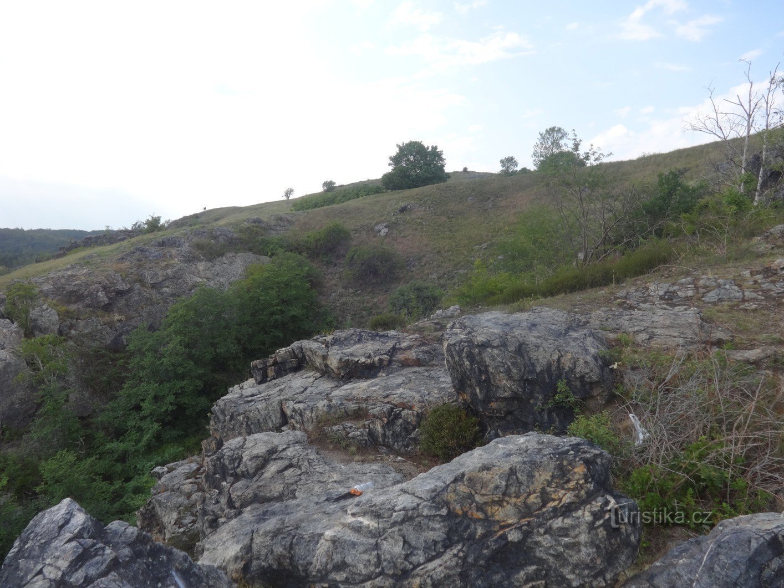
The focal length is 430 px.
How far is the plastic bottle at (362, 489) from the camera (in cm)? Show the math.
Edge pixels: (349, 492), (373, 485)
Actual size ≈ 31.5 cm
Apparent size = √((373 - 349)² + (492 - 485)²) = 25 px
Distance = focal length × actual size / apparent size = 430 × 31.5 / 25 = 541.8 cm
